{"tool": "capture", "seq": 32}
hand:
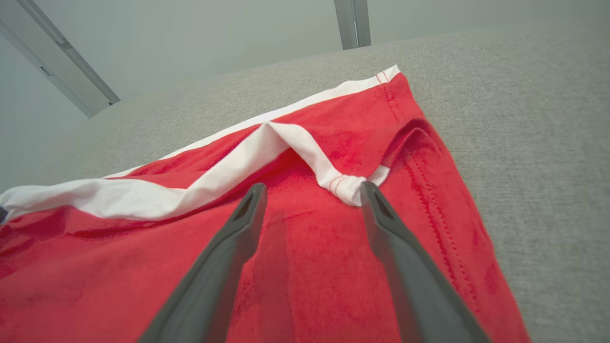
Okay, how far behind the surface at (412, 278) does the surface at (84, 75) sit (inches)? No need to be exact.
33 inches
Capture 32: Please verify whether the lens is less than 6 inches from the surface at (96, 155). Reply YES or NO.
NO
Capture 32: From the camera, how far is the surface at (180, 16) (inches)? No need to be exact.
26 inches
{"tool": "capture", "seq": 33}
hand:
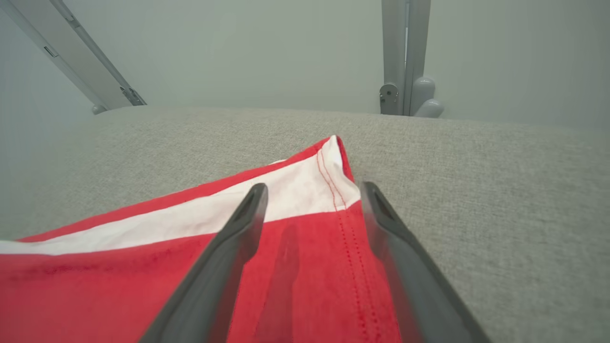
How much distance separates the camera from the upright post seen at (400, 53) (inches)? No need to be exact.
16 inches
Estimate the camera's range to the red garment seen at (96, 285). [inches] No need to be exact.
5 inches
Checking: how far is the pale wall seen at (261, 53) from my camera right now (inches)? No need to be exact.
21 inches
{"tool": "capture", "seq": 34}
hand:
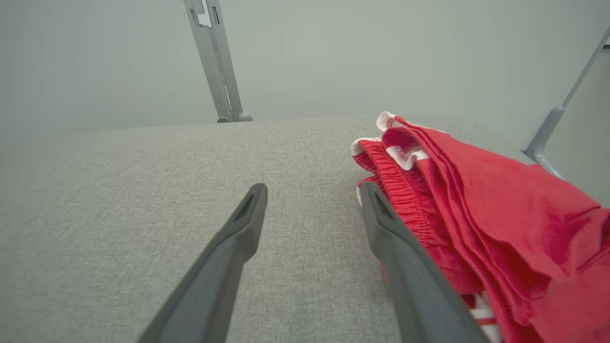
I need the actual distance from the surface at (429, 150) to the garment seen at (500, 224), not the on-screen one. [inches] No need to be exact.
2 inches
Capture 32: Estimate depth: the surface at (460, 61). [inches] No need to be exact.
8 inches
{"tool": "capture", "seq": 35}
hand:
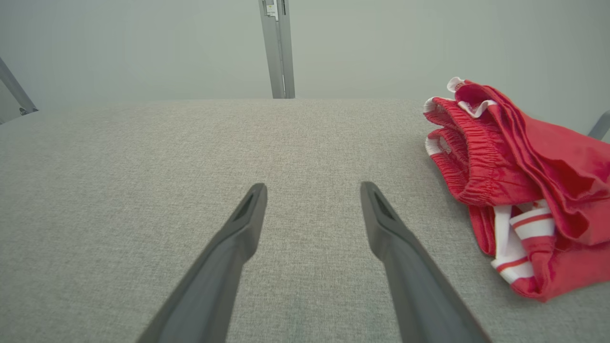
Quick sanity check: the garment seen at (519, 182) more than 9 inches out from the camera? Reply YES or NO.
NO
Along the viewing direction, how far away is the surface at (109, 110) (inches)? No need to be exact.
17 inches
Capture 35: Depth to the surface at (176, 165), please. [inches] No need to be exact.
10 inches
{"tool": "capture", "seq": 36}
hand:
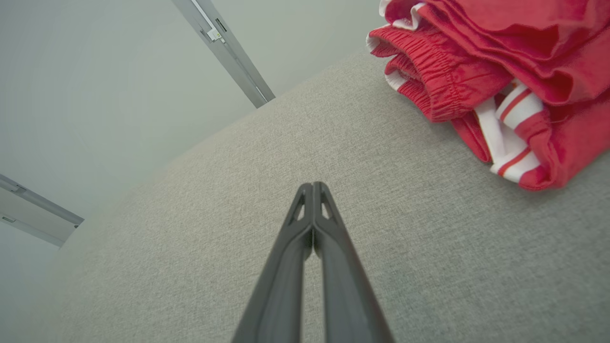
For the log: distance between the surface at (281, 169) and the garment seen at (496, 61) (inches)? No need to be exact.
7 inches
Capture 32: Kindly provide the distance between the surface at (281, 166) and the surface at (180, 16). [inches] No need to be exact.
29 inches
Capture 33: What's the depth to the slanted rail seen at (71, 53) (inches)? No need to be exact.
30 inches
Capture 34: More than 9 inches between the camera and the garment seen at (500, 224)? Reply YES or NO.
NO
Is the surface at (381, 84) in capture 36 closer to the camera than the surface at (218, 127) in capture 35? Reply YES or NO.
YES
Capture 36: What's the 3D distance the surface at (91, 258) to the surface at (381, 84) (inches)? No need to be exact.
19 inches
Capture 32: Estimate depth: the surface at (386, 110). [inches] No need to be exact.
7 inches
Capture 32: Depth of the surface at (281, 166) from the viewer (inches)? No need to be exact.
6 inches
